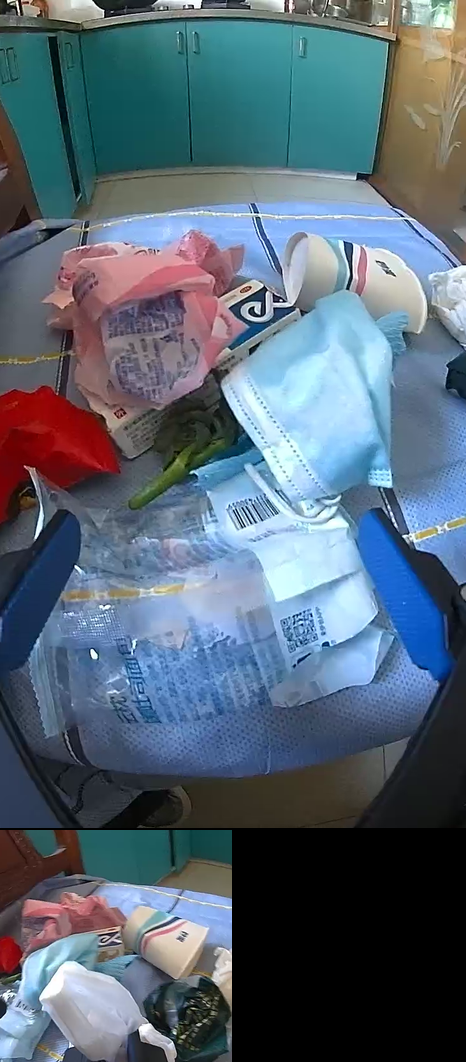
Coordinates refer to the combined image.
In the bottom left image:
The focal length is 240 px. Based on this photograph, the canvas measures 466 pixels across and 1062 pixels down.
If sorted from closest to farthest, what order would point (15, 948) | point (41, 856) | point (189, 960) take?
1. point (189, 960)
2. point (15, 948)
3. point (41, 856)

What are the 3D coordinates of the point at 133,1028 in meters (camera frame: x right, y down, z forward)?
(0.008, 0.037, 0.105)

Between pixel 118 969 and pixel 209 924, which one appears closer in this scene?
pixel 118 969

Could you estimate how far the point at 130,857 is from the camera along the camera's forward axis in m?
1.095

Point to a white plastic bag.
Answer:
[92, 1006]

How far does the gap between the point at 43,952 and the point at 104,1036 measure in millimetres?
133

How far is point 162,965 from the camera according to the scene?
0.803 ft

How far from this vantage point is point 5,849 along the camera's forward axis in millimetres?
337

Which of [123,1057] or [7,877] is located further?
[7,877]

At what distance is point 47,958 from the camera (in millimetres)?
202

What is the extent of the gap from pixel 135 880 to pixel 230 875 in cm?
73.0

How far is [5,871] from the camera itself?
0.344 m

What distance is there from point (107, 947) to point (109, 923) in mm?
52

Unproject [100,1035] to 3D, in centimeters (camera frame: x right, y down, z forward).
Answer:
(-0.6, 3.6, 9.2)

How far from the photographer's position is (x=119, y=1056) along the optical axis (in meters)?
0.097

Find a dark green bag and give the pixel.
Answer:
(190, 1014)

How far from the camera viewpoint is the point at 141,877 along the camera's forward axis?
1.226m

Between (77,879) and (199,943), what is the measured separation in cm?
30.7

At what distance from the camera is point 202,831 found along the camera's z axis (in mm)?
1510
